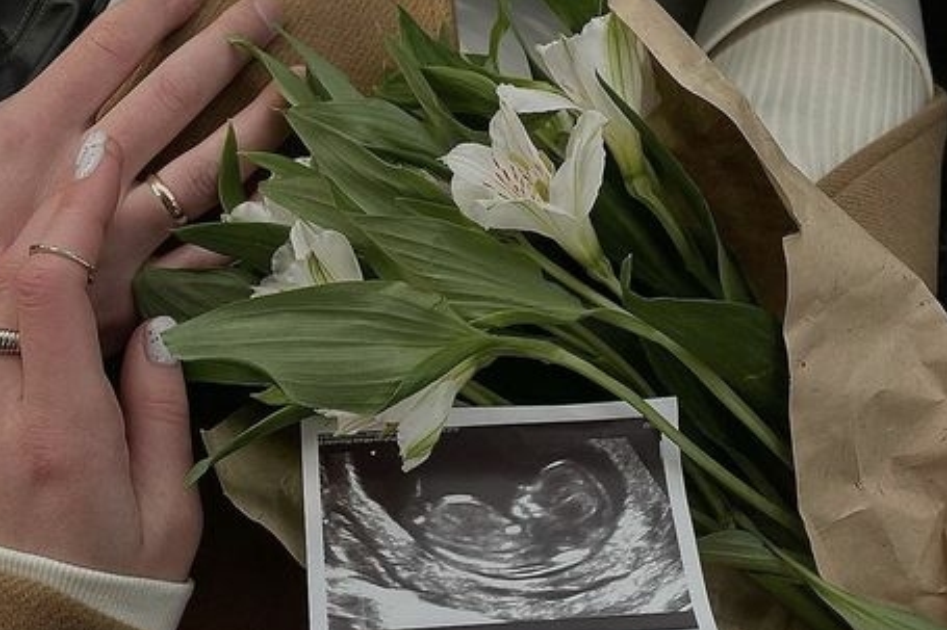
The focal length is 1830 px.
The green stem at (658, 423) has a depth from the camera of 0.48 m.
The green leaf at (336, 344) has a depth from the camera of 0.47 m.
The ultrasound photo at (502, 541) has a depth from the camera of 0.50 m.
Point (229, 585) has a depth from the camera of 0.60 m.
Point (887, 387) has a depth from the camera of 0.48 m.
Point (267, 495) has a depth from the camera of 0.51 m.
